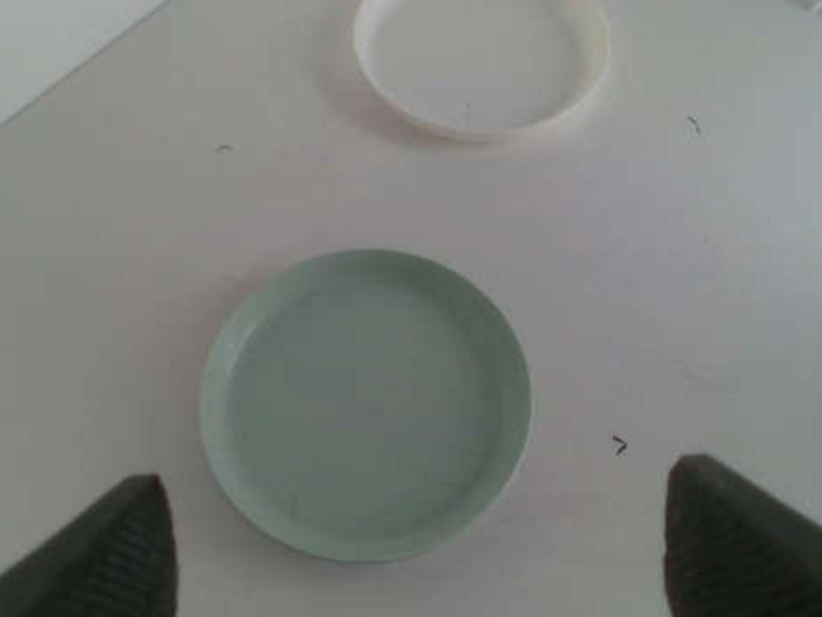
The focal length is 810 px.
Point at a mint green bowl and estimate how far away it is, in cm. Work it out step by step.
Pixel: (365, 390)
Endpoints: (201, 405), (529, 405)
Size in pixels = 529 - 201 = 328 px
Real size ≈ 19.0 cm
Depth = focal length × real size / size in pixels = 810 × 19.0 / 328 = 46.9 cm
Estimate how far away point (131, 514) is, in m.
0.102
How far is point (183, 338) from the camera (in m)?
0.512
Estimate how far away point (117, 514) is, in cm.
10.1
